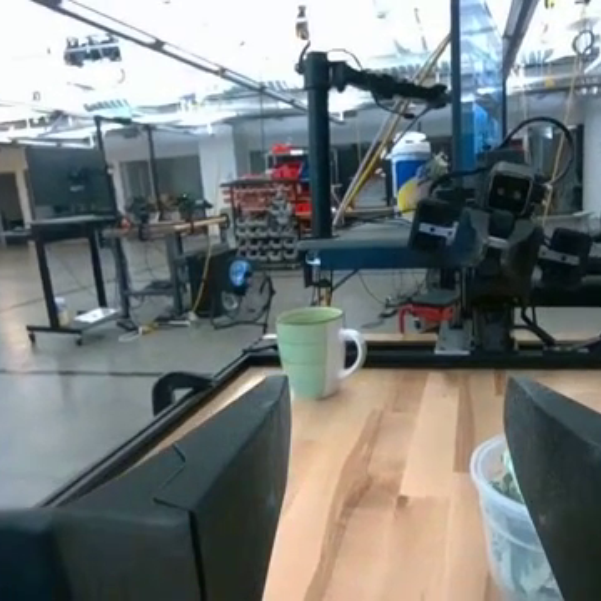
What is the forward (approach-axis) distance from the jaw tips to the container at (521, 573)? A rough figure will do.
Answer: About 6 inches
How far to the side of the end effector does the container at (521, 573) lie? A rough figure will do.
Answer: 3 inches to the right
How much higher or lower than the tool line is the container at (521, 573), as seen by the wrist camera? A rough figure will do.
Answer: 8 inches down
